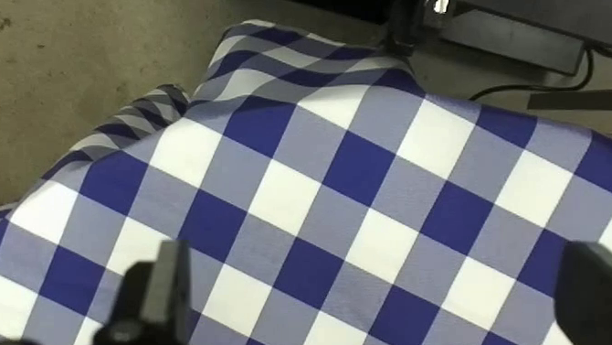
Given the point at column 33, row 39 and the point at column 237, row 240, return the one closer to the camera.

the point at column 237, row 240

What is the true 3D distance from the point at column 141, row 8 to the point at column 237, row 240 in cm?

about 72.6 centimetres

Measure the straight-line distance from the point at column 142, row 208 to the point at column 585, row 109. I need it in cm.

about 43.6 centimetres

which is deeper the point at column 420, row 211 or the point at column 585, row 109

the point at column 585, row 109

Which one's further back, the point at column 142, row 208 or the point at column 141, row 8?

the point at column 141, row 8

What's the camera's distance to the point at column 564, row 57 in cm?

about 114.0 centimetres

Distance of the point at column 33, row 39 relative to the point at column 420, row 211 in cm?

about 85.8 centimetres

